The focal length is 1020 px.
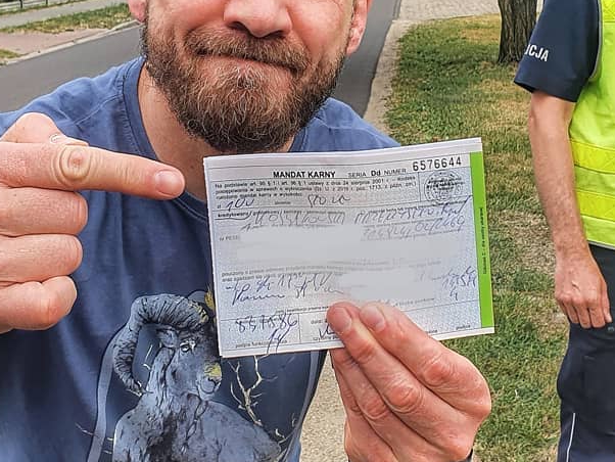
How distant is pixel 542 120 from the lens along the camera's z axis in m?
2.78

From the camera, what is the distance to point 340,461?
4.11 metres

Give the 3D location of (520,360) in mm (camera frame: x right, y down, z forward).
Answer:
(977, 590, 4664)

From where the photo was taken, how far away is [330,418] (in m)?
4.51

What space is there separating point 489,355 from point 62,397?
135 inches

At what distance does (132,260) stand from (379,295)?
0.43 meters

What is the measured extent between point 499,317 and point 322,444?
4.53 feet

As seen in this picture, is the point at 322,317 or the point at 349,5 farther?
the point at 349,5

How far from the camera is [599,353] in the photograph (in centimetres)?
277

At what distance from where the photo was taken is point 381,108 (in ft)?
37.2

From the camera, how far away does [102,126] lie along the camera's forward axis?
1568 millimetres

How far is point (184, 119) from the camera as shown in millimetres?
1413

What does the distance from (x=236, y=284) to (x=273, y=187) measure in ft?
0.44

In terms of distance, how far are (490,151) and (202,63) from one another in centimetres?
746

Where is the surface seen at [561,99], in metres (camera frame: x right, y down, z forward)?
(0.71, -0.36, 2.76)

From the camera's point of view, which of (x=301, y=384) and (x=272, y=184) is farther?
(x=301, y=384)

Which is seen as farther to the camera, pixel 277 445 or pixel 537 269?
pixel 537 269

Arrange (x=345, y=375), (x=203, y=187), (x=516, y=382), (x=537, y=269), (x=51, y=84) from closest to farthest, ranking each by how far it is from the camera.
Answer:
(x=345, y=375), (x=203, y=187), (x=516, y=382), (x=537, y=269), (x=51, y=84)

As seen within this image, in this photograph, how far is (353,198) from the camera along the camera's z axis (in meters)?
1.23

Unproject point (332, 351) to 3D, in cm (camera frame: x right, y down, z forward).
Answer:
(3, 15, 129)

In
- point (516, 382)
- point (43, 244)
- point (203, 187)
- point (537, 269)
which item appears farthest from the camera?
point (537, 269)

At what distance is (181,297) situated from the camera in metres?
1.53

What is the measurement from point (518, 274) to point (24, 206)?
16.3ft
